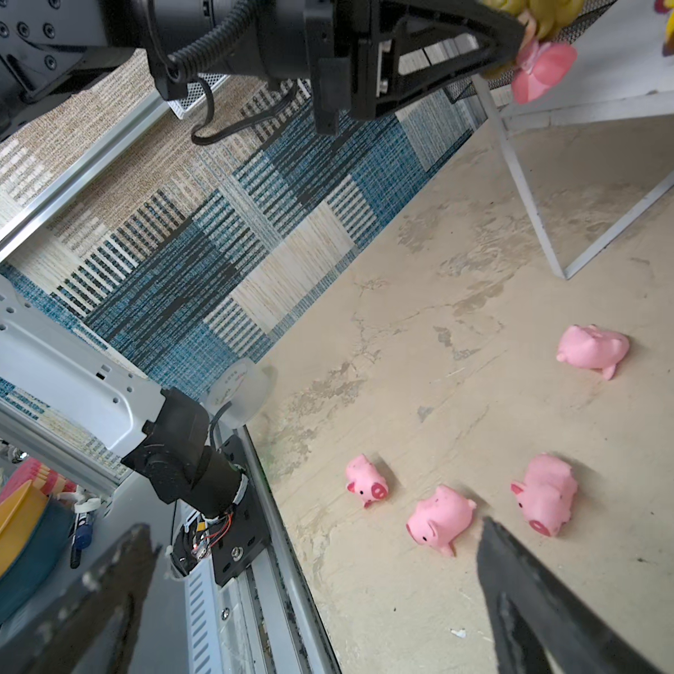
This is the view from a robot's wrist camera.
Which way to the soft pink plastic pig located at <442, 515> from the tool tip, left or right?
right
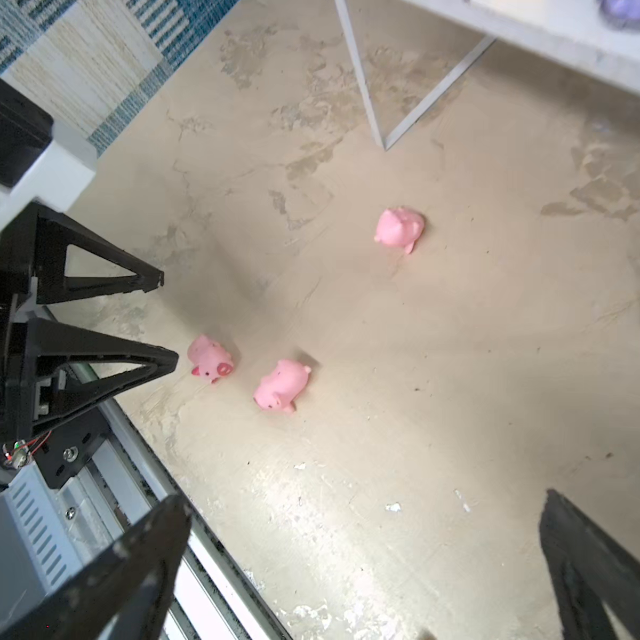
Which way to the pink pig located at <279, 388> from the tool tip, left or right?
left
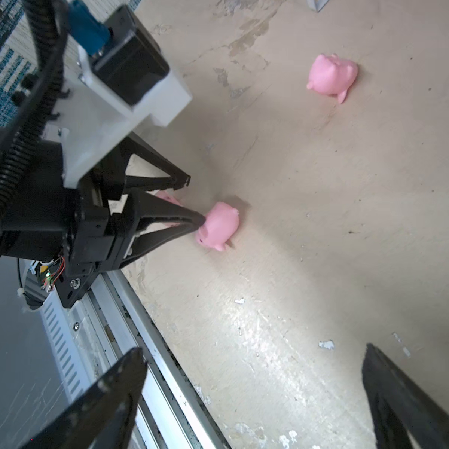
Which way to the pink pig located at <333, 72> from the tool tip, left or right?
right
